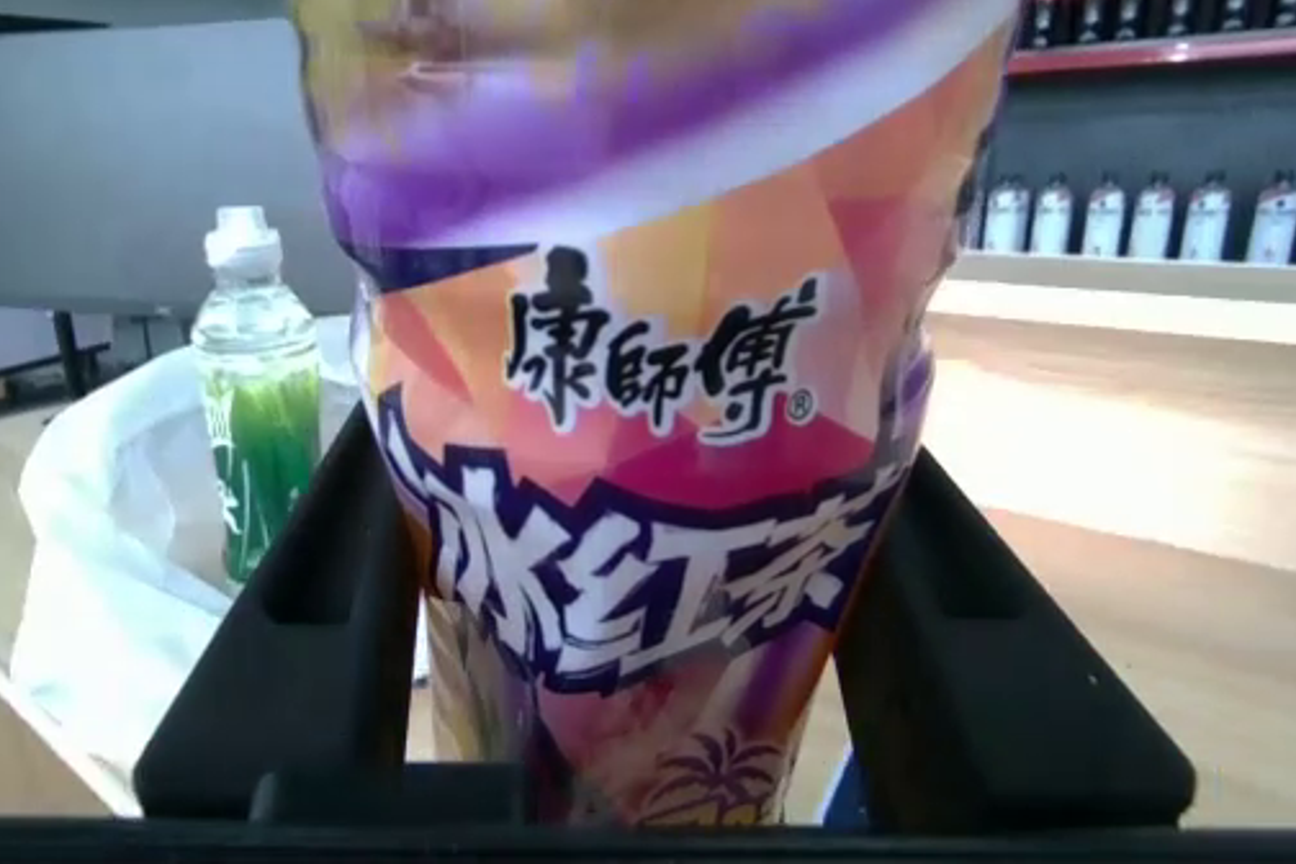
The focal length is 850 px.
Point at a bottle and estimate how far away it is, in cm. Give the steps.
Pixel: (255, 325)
Endpoints: (203, 401), (317, 384)
Size in the image = √((317 - 203)² + (401 - 384)²) = 115 px
Real size ≈ 5.9 cm
Distance from the camera = focal length × real size / size in the image = 850 × 5.9 / 115 = 43.6 cm
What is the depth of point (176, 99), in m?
0.830
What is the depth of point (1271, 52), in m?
1.505
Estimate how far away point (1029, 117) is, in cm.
190.3
